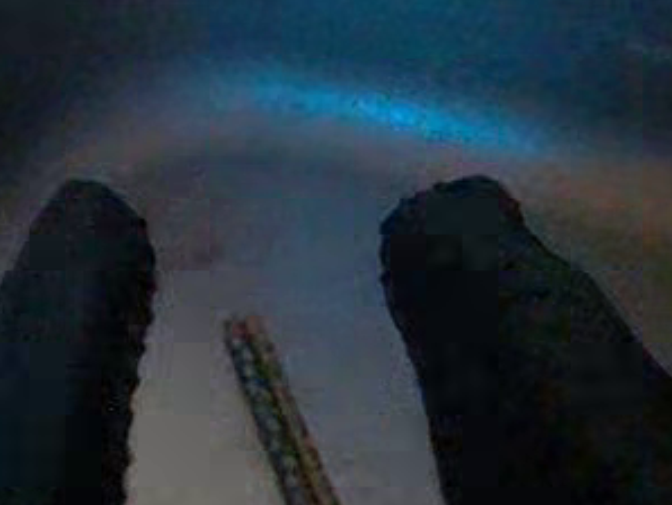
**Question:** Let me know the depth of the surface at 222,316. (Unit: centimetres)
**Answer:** 30.1 cm.

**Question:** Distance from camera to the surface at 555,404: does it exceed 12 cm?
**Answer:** No.

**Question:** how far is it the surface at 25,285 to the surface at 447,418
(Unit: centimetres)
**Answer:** 4.0 cm.

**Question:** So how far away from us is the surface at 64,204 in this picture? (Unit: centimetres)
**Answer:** 9.9 cm.

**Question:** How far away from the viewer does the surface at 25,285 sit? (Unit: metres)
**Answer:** 0.078 m.

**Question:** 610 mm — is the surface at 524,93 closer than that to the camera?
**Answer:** Yes.

